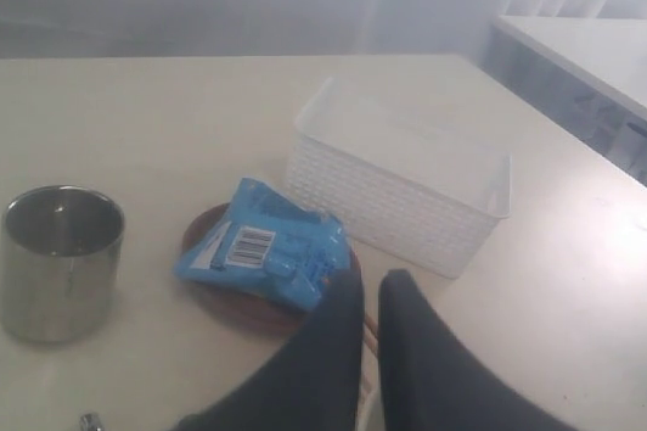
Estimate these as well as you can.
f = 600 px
How wide is the basket from the gripper's point of view?
approx. 19.5 centimetres
In this image, which is closer: the steel cup or the brown plate?
the steel cup
For the basket and the blue snack packet, whose distance to the camera is larger?
the basket
